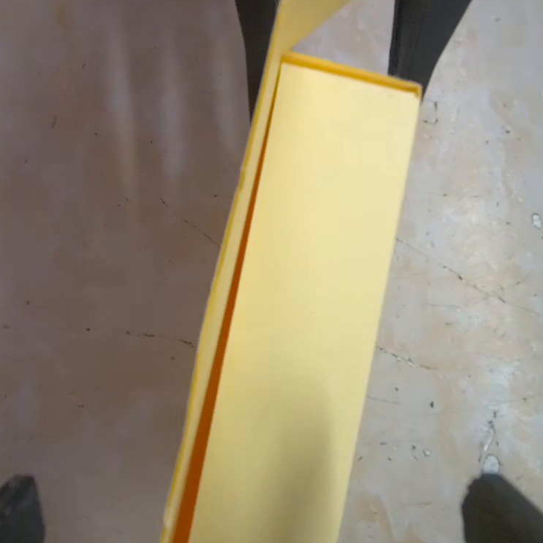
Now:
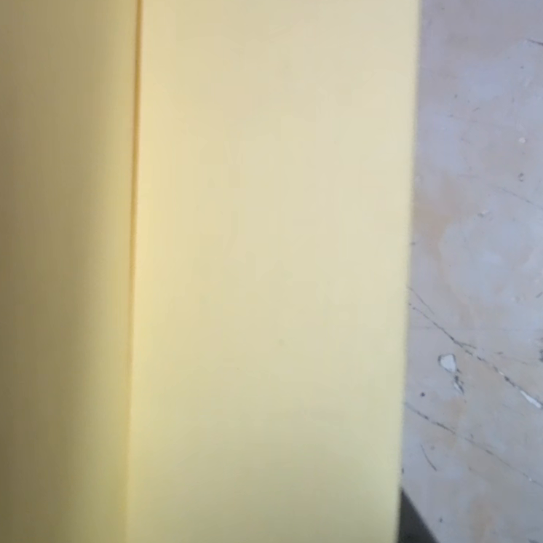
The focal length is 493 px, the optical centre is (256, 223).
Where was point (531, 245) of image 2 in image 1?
hidden
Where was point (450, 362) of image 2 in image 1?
hidden
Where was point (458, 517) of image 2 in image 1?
hidden
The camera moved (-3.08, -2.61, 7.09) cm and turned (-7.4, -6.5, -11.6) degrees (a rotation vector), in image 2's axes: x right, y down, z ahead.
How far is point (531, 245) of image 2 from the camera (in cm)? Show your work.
Same point in image 1: hidden, so can't triangulate
Depth by eye ≈ 18.9 cm
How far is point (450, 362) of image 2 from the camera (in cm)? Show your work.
Same point in image 1: hidden, so can't triangulate
Depth by eye ≈ 19.1 cm
